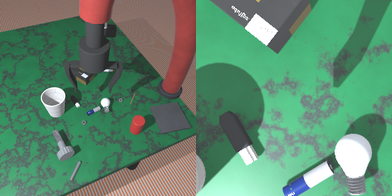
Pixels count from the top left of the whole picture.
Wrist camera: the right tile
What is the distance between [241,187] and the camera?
270 millimetres

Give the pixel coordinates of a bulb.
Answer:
[354, 160]

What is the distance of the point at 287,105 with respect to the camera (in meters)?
0.263

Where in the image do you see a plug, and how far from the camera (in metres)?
(238,136), 0.257 metres

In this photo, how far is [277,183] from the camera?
26.4cm

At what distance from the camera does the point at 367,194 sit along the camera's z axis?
9.88 inches

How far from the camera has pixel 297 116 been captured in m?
0.261

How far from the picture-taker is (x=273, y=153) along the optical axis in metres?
0.265

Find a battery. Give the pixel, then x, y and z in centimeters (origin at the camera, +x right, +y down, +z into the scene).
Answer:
(308, 180), at (1.4, 7.7, 24.5)

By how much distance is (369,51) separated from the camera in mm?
251
